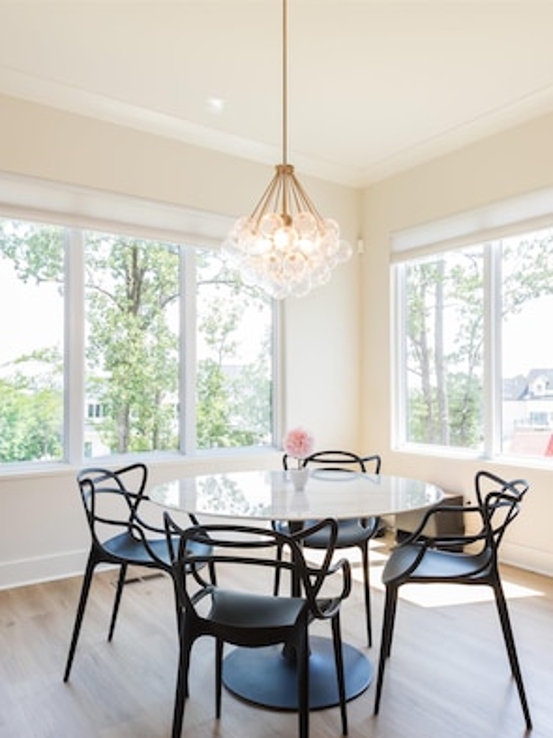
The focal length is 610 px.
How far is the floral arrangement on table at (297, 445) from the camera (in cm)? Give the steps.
Opposite edges: (298, 427), (298, 468)
Actual size ≈ 18.1 cm
Size in pixels = 468 − 427 = 41 px
Distance from the camera = focal length × actual size ÷ size in pixels = 610 × 18.1 ÷ 41 = 269.3 cm
